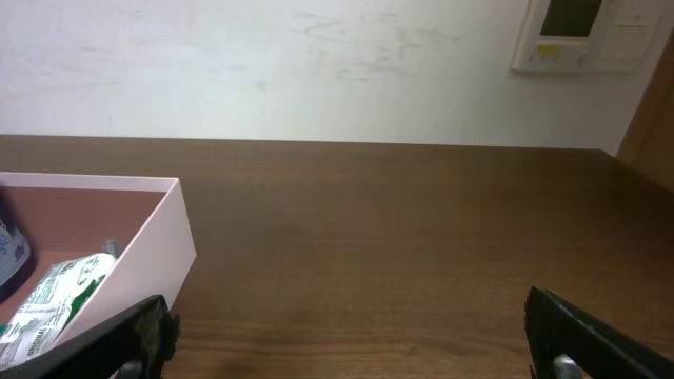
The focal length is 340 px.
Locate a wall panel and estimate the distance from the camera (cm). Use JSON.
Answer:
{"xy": [585, 31], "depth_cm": 53.2}

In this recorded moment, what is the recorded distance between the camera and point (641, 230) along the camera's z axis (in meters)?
0.43

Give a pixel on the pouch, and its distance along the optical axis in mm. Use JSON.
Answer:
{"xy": [58, 295], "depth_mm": 244}

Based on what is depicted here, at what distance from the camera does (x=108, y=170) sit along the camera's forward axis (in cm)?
50.5

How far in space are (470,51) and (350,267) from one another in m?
0.42

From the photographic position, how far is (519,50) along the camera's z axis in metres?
0.55

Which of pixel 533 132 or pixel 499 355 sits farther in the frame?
pixel 533 132

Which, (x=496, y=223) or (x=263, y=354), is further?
(x=496, y=223)

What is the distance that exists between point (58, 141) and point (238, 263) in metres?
0.47

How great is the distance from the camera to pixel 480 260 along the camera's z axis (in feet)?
1.20

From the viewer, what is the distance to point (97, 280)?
25.1 cm

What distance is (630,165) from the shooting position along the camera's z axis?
0.64 m

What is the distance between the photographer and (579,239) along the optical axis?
0.41 m

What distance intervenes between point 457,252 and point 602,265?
0.515ft

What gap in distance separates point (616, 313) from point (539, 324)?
318 millimetres

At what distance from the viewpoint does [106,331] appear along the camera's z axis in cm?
7.1

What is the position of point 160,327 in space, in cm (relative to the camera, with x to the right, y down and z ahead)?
(-4.5, 3.6, 8.8)

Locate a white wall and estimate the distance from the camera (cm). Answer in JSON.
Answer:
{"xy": [315, 63], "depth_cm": 55.8}

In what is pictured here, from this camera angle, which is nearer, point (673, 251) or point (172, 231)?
point (172, 231)

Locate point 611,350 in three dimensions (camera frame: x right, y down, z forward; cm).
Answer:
(5.2, 3.0, 6.4)
